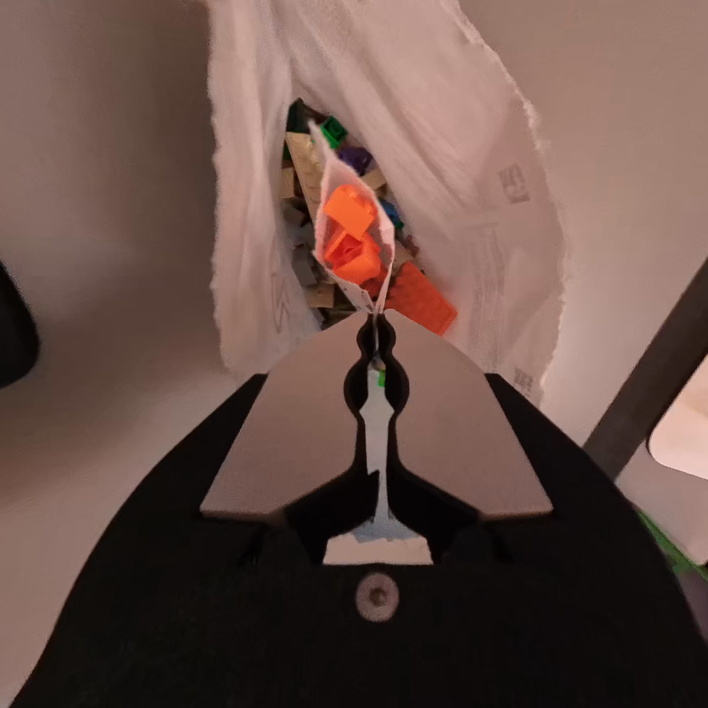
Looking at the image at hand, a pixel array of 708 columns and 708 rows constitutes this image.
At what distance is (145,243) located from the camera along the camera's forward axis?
0.798 ft

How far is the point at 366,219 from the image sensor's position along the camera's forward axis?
11.9cm

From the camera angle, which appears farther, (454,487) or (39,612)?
(39,612)

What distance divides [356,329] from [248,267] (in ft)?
0.15

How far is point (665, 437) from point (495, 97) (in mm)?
321

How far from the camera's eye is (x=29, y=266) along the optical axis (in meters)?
0.25

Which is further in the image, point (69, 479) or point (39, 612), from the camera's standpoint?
point (39, 612)

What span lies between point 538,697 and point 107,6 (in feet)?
1.03

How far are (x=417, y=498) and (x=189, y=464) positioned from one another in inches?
1.77

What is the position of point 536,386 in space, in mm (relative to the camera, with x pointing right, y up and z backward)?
(61, -11, -118)

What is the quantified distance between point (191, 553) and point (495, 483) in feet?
0.17

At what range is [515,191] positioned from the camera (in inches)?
4.35

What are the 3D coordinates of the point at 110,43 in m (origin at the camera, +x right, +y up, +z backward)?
(-0.133, 0.171, -0.204)

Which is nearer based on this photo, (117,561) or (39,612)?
(117,561)

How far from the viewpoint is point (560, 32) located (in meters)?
0.20

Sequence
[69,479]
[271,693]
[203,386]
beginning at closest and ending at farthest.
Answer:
[271,693]
[203,386]
[69,479]

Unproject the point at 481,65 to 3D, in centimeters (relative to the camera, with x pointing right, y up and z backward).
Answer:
(3.8, 8.6, -10.4)

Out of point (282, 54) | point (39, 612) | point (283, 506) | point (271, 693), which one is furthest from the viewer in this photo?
point (39, 612)

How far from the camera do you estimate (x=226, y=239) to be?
4.82 inches

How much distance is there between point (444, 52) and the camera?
0.11 m

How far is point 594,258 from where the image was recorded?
242 millimetres

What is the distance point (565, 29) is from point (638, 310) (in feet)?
0.62

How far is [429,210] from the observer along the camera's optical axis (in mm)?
149
